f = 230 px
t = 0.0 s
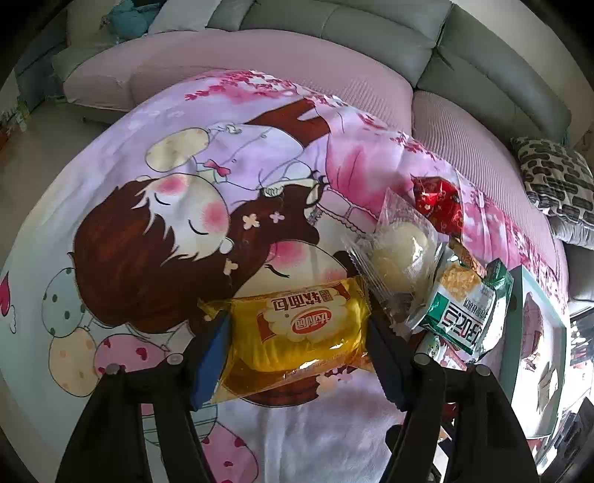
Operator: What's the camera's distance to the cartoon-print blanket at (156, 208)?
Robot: 16.1 centimeters.
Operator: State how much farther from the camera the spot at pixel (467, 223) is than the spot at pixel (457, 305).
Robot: 11.0 centimeters.
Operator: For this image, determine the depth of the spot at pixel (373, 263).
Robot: 15.8 centimeters.
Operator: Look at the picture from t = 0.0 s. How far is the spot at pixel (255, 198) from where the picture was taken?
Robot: 18.4 centimeters.
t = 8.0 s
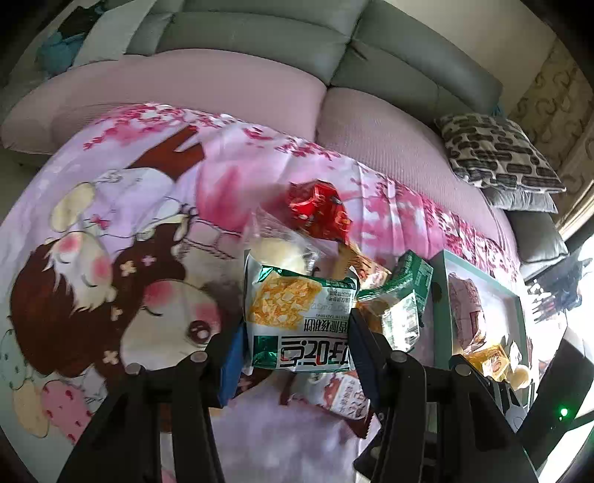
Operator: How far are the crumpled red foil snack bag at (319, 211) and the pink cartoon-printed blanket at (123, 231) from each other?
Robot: 18.8 centimeters.
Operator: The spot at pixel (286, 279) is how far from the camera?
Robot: 10.9 centimeters.
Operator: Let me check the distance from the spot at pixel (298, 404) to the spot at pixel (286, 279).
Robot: 11.4 centimeters.
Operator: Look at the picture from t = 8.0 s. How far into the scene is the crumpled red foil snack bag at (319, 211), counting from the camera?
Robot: 21.0 centimeters.
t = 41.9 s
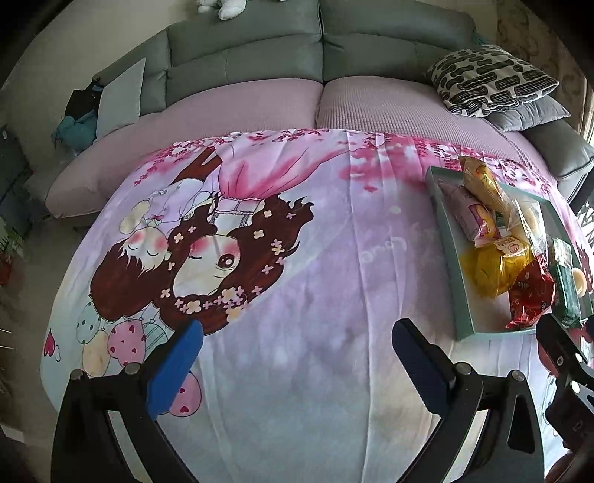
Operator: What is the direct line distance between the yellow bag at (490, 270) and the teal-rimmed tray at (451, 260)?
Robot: 4.5 centimeters.
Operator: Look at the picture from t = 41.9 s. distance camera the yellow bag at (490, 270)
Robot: 15.8 centimeters.
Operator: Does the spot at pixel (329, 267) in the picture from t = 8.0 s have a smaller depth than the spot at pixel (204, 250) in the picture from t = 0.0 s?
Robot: Nope.
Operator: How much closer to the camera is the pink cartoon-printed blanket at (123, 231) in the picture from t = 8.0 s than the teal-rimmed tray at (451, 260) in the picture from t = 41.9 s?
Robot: 2.8 centimeters.
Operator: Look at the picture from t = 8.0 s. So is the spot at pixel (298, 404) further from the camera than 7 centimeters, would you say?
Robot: Yep.
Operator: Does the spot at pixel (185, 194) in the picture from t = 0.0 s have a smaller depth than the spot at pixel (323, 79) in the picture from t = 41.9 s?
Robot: Yep.
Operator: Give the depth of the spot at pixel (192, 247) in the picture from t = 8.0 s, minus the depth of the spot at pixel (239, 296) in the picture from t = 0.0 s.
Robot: 3.3 centimeters.
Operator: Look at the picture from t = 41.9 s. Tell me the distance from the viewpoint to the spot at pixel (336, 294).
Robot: 20.7 centimeters.
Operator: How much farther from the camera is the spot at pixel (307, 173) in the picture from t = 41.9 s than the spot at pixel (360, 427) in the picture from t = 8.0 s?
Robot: 17.0 centimeters.
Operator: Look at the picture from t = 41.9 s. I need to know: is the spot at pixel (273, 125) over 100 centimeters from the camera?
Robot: Nope.
